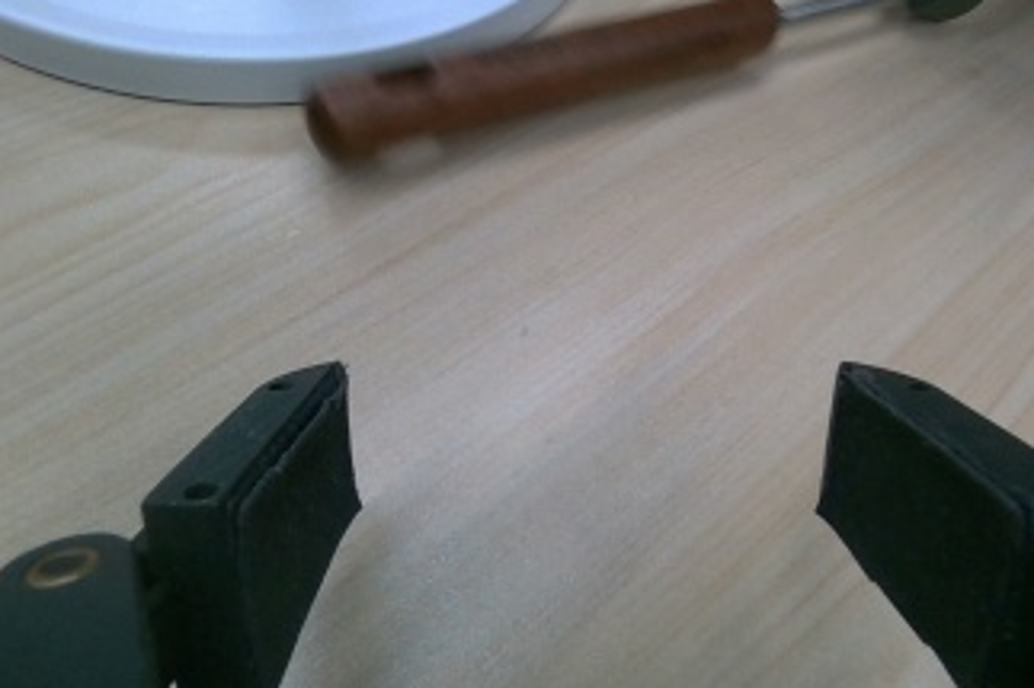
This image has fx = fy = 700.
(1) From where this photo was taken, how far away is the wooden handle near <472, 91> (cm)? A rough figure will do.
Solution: 16 cm
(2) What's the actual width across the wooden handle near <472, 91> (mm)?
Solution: 17 mm
